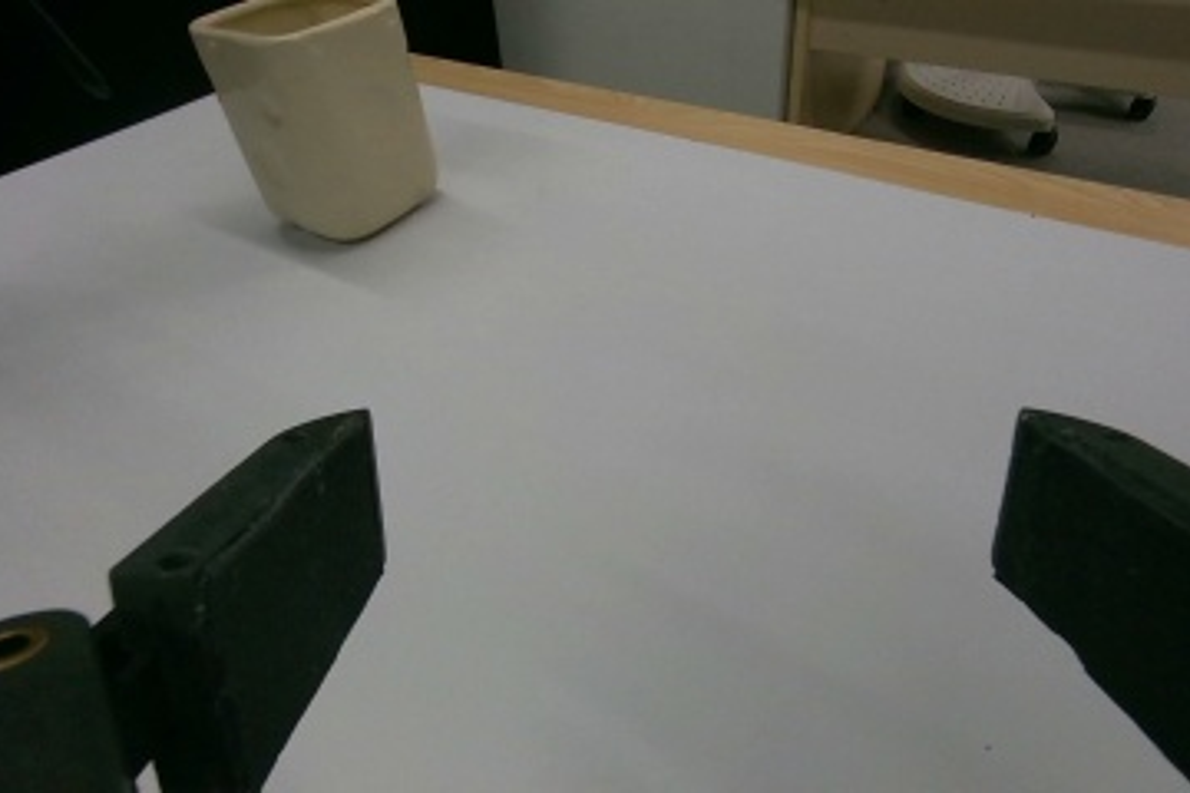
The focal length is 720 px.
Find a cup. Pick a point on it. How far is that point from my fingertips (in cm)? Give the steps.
Where the fingertips would meet: pixel (680, 437), depth ≈ 11.2 cm
Cup: pixel (305, 57), depth ≈ 32.2 cm
Forward = object depth - fingertip depth = 32.2 - 11.2 = 21.0 cm
Right of the fingertips ≈ -15.2 cm
Down from the fingertips ≈ -15.9 cm
Total distance = √(forward² + right² + down²) = √(21.0² + (-15.2)² + (-15.9)²) = 30.4 cm
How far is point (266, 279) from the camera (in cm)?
37.2
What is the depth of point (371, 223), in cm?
38.7
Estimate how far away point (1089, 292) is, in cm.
31.7
